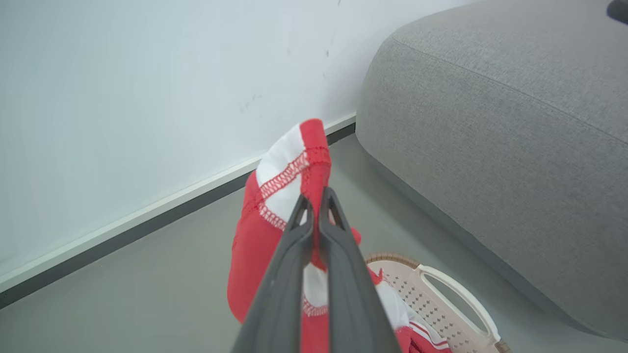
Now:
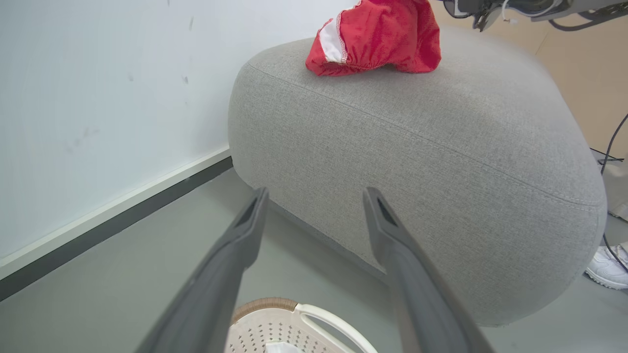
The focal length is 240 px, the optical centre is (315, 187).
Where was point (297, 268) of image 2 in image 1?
[403, 238]
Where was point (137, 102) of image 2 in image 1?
[287, 73]
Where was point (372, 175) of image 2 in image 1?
[518, 158]
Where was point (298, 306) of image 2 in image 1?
[420, 266]
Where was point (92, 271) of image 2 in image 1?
[241, 207]
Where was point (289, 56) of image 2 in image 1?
[438, 29]
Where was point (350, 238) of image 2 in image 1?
[472, 218]
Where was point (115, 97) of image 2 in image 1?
[274, 69]
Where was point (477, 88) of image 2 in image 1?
out of view
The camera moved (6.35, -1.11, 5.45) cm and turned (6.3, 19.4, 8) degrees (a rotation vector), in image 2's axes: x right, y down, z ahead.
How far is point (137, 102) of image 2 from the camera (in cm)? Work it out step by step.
In image 1: (287, 73)
Lens distortion: too large to triangulate
Depth ~ 40.3 cm
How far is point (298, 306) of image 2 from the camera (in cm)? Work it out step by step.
In image 1: (420, 266)
Lens distortion: small
Corrected for the turn = (420, 266) rotated by (-6.3, -19.4, -8) degrees = (346, 278)
Parallax in x = 346 - 298 = 48 px
Pixels from centre = 346 - 315 = 31 px
Depth = (focal length * move right - pixels from centre * move ahead) / parallax = (240 * 6.35 - 31 * 5.45) / 48 = (1524 - 168.95) / 48 = 1355.05 / 48 = 28.2 cm
